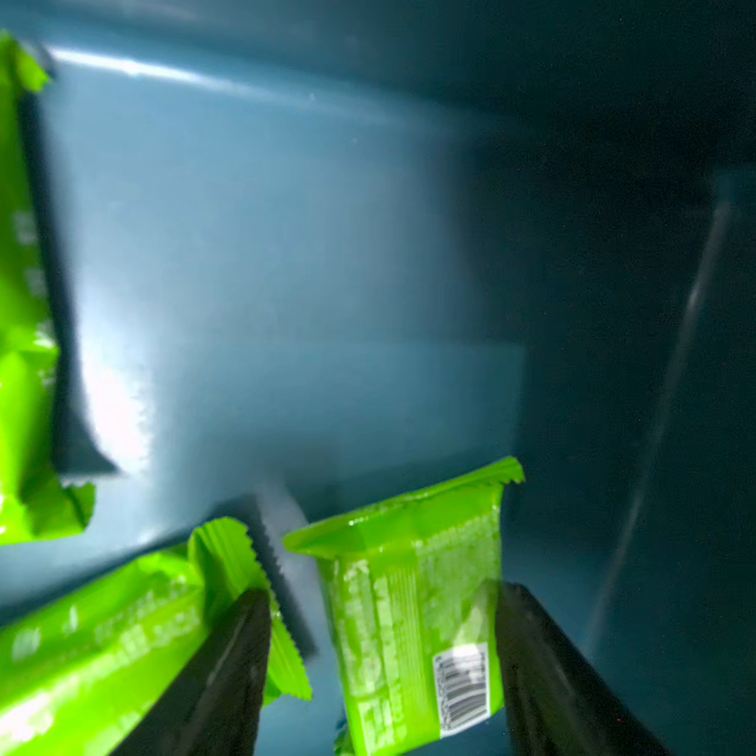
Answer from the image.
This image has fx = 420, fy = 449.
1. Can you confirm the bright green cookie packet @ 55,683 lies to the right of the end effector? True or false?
False.
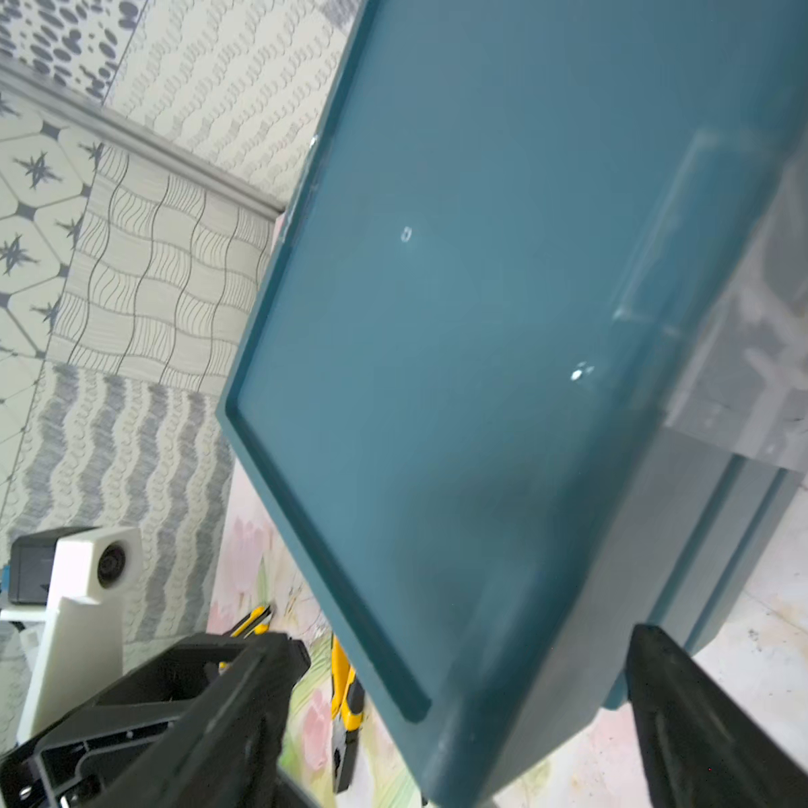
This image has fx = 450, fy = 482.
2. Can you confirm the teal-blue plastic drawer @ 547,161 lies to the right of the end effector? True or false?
True.
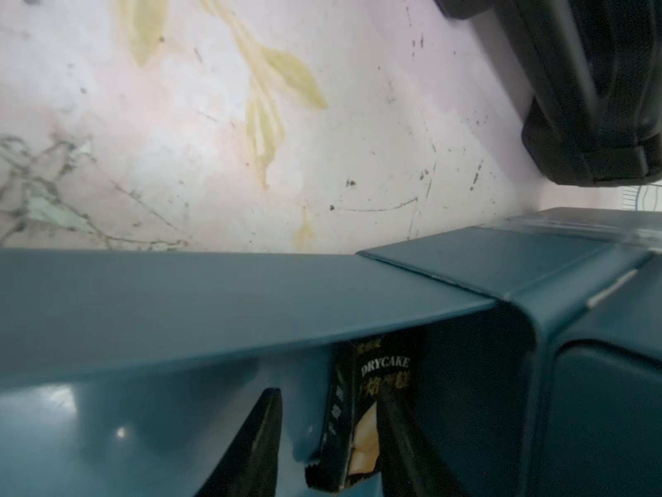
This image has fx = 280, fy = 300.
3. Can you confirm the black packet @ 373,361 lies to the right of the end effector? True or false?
True.
